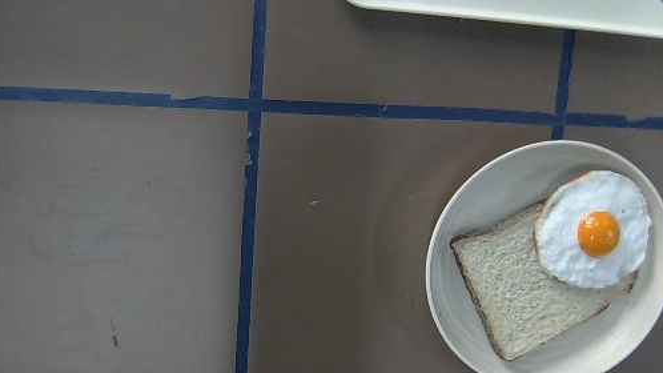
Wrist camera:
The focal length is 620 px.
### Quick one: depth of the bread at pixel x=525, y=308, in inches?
The camera is 19.1 in from the bread at pixel x=525, y=308.

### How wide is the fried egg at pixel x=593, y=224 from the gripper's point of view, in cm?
Somewhere near 8.3 cm.

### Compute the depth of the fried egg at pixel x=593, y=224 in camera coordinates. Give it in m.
Maybe 0.456 m.

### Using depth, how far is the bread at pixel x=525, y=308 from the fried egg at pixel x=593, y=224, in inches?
About 3.2 in, straight-line.

